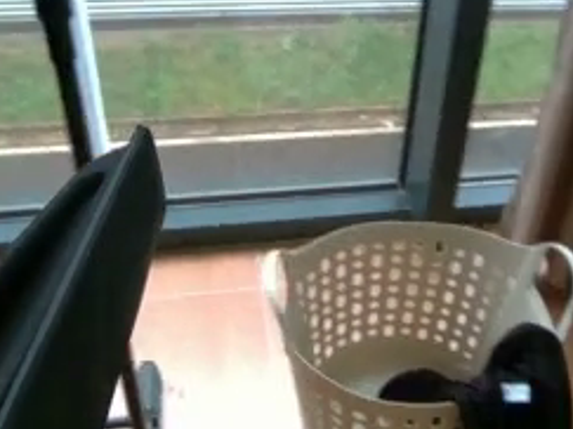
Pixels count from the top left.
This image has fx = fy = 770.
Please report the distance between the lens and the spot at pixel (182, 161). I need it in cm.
164.6 cm
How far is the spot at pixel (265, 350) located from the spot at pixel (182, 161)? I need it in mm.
449 mm
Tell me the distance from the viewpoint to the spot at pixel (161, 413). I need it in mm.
1357 mm
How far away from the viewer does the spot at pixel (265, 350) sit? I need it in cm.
145.9 cm
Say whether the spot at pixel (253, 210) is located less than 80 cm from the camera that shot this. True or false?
false
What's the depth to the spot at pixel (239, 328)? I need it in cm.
151.1 cm
